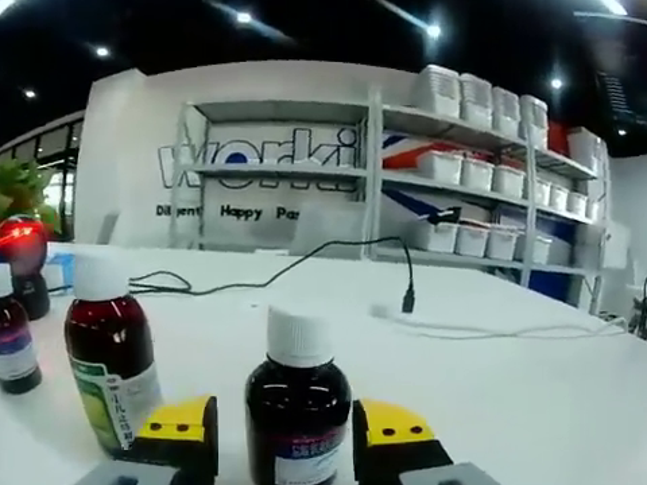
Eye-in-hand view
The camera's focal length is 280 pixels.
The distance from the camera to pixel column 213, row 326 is 31 centimeters.
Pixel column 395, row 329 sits 35 centimeters from the camera.
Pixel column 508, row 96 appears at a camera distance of 211 centimeters.
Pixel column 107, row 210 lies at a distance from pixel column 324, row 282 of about 280 centimeters.
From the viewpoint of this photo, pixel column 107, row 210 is 230 centimeters away.
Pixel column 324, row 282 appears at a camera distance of 61 centimeters.
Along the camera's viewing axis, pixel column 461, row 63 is 245 centimeters out.
